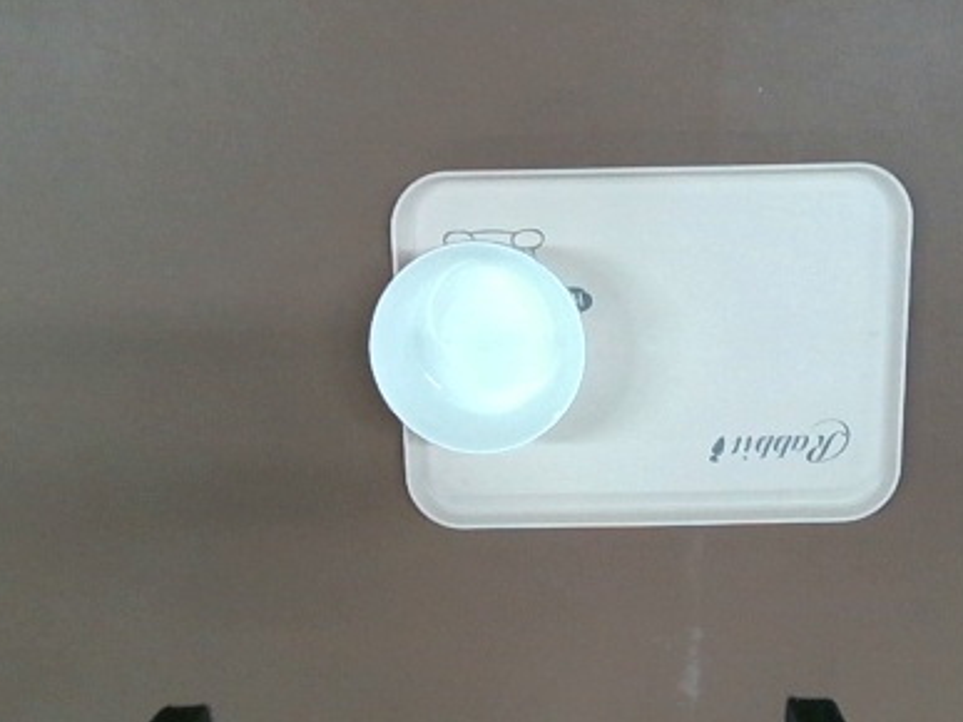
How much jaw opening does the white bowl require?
Approximately 11.9 centimeters
